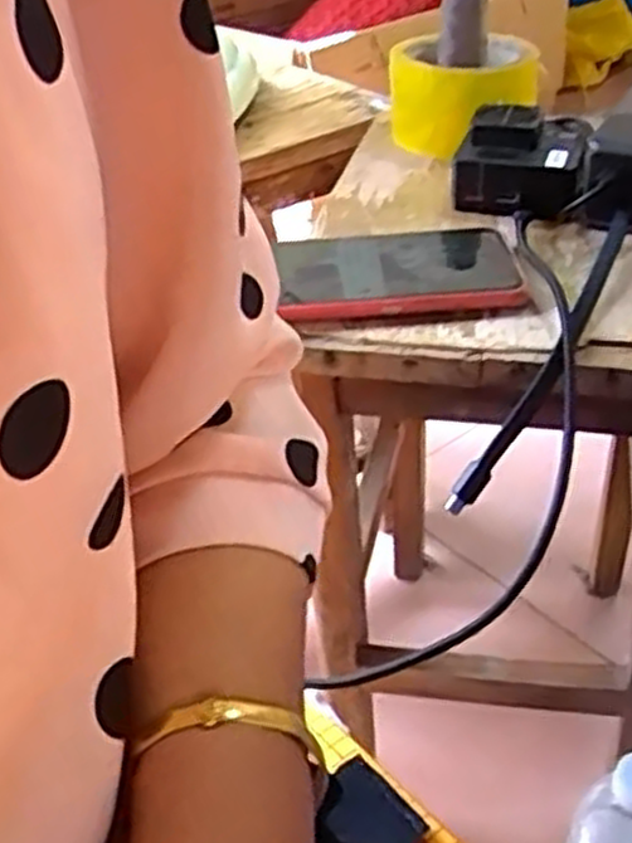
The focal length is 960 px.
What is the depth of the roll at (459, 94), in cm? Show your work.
Opposite edges: (388, 96), (539, 96)
Actual size ≈ 10.5 cm
Size in the image = 539 - 388 = 151 px
Distance = focal length * actual size / size in the image = 960 * 10.5 / 151 = 66.8 cm
